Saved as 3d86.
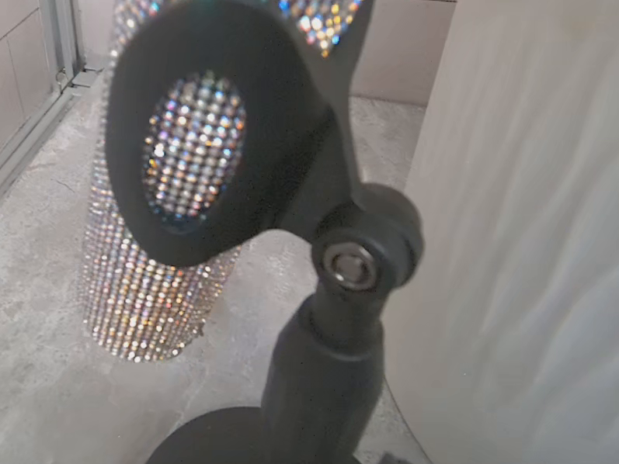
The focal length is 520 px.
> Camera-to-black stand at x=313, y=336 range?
12 centimeters
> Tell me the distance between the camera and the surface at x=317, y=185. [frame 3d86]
10 centimeters
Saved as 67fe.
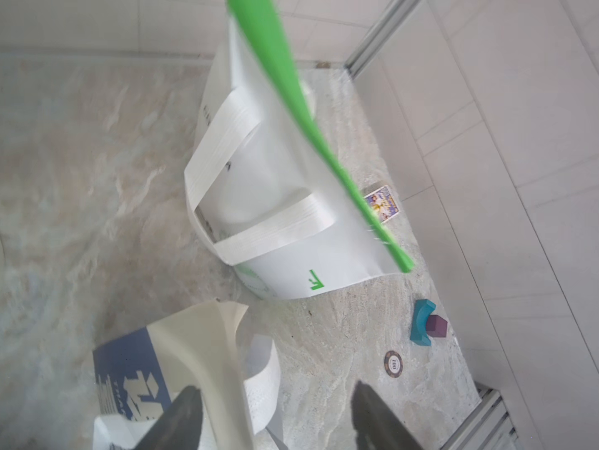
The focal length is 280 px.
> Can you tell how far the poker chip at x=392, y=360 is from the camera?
48 centimeters
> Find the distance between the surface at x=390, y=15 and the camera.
56 centimeters
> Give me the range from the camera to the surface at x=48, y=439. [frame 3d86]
23 centimeters
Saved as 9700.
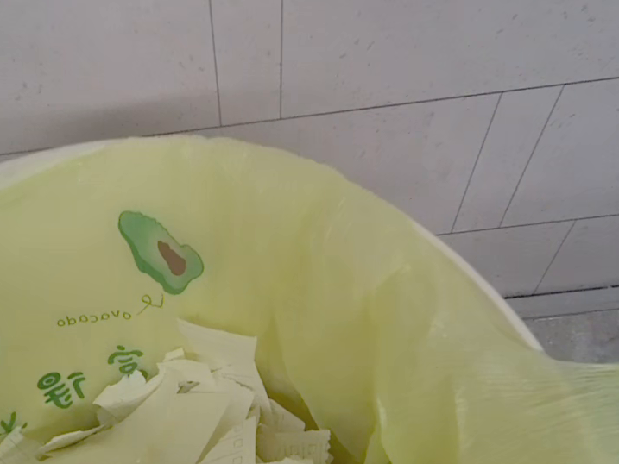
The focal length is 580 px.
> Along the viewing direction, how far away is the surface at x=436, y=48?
35 centimeters
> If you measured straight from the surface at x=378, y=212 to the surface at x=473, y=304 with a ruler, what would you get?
4 centimeters
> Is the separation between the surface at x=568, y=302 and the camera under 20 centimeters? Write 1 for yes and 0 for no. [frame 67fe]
0
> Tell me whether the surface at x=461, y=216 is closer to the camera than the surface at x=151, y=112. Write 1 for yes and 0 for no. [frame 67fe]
0
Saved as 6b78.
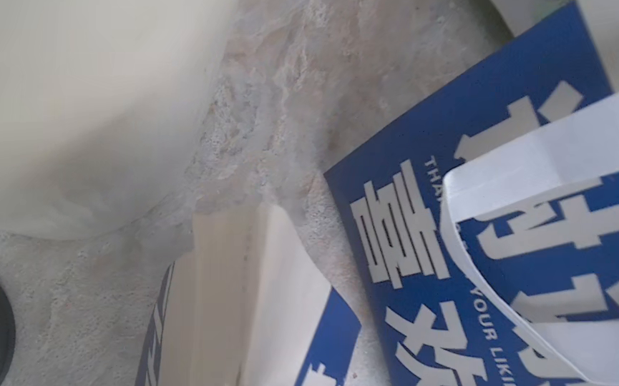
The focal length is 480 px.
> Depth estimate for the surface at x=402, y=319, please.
33 centimeters
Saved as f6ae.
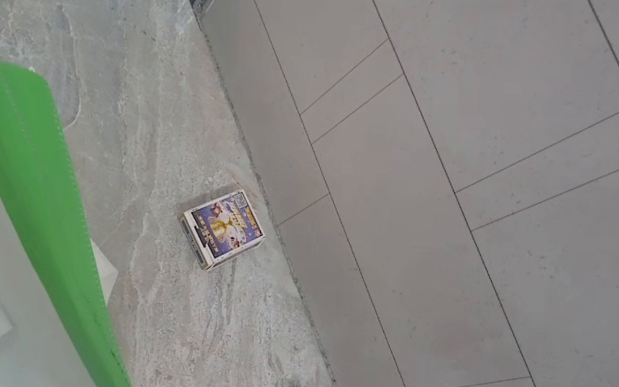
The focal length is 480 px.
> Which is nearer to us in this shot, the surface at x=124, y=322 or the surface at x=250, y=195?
The surface at x=124, y=322
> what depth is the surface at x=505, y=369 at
51 centimeters
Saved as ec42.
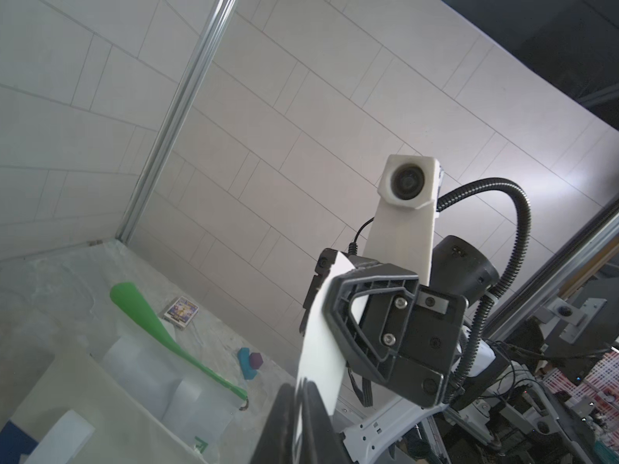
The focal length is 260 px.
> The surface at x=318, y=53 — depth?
65 centimeters
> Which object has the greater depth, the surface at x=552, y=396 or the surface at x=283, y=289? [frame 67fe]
The surface at x=552, y=396
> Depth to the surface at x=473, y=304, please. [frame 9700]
16 centimeters
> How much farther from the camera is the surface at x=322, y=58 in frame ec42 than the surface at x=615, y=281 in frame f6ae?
19 centimeters
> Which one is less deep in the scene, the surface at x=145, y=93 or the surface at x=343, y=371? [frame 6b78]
The surface at x=145, y=93
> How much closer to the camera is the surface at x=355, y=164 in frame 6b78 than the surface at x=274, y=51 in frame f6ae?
30 centimeters
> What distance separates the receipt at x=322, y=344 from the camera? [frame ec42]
12 centimeters
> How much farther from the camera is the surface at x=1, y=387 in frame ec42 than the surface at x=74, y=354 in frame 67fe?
8 centimeters
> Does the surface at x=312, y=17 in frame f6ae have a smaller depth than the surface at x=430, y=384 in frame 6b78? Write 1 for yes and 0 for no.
0
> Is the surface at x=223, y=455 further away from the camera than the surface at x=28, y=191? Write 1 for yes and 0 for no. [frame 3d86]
0
